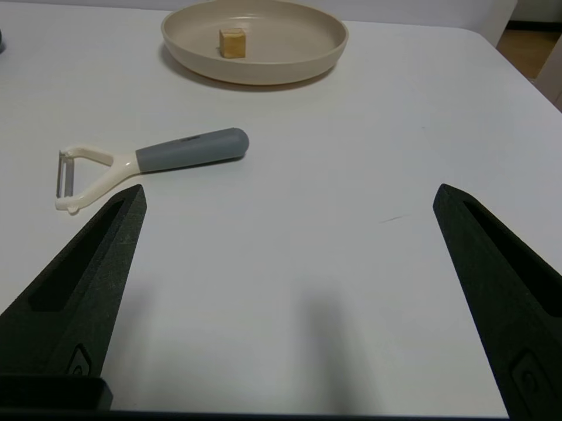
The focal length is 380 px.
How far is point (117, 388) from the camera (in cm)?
17.0
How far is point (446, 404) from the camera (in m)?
0.172
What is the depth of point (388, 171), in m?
0.308
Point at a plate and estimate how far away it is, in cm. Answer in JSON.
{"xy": [295, 35], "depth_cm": 50.3}
